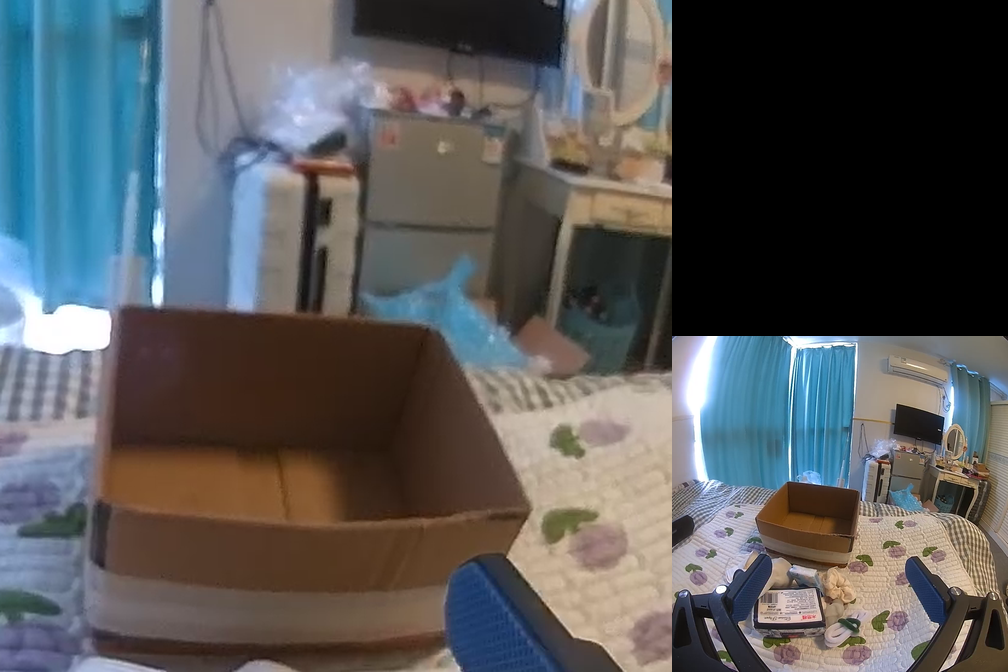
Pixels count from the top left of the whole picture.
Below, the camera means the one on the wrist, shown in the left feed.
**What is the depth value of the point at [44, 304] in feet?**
Maybe 7.3 feet.

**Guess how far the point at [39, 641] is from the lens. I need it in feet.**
Close to 1.1 feet.

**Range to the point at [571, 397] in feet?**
Close to 2.2 feet.

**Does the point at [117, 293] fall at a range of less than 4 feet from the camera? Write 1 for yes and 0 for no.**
0

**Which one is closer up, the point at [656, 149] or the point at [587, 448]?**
I'd say the point at [587, 448].

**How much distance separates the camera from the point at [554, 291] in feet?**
It's about 7.0 feet away.

